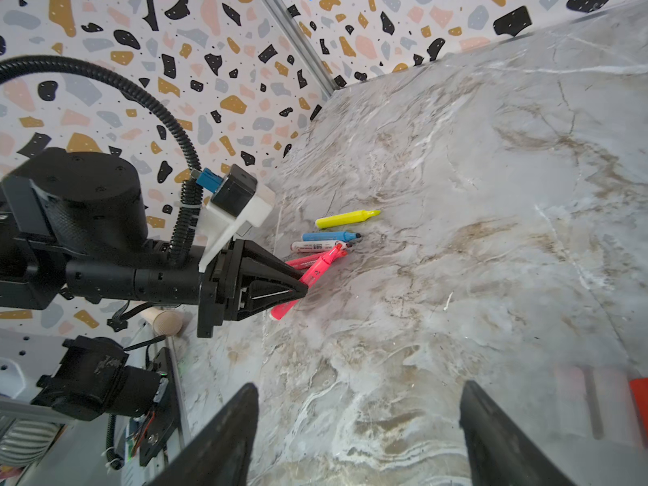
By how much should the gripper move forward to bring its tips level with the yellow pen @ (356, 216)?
30.3cm more.

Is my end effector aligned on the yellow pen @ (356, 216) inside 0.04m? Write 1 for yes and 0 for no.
0

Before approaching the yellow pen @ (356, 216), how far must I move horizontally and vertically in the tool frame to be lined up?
The gripper should go 0.9cm to the left and 5.8cm down.

